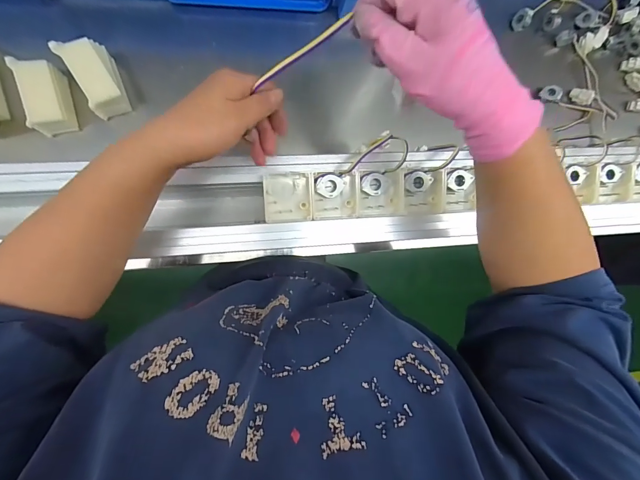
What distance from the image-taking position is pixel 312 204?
367 mm

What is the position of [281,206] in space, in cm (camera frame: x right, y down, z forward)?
(-4.2, -3.8, 37.8)

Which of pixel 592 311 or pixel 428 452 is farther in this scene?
pixel 592 311

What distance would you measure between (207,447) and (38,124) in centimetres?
45.1

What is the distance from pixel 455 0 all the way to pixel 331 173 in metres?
0.193

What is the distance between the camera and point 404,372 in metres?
0.226

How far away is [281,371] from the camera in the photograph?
230mm

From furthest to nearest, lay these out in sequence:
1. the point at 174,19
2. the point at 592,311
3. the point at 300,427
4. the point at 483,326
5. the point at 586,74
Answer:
the point at 586,74
the point at 174,19
the point at 483,326
the point at 592,311
the point at 300,427

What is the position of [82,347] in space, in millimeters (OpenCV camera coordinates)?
(-173, 79, 248)

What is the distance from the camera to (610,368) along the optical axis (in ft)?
0.733

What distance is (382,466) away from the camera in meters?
0.184

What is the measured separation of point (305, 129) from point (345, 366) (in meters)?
0.569

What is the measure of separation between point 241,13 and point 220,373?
0.516m

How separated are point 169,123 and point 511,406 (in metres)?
0.298

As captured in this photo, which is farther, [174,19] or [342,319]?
[174,19]

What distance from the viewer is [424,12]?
20.6cm

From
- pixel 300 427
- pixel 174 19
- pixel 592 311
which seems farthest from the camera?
pixel 174 19

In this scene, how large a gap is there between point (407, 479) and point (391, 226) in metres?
0.347

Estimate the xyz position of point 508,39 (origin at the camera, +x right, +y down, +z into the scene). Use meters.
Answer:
(0.320, -0.341, 0.578)

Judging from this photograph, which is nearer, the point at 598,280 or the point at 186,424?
the point at 186,424

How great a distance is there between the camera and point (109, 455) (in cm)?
16.3

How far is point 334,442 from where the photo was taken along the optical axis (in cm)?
19.7

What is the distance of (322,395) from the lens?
0.218 metres
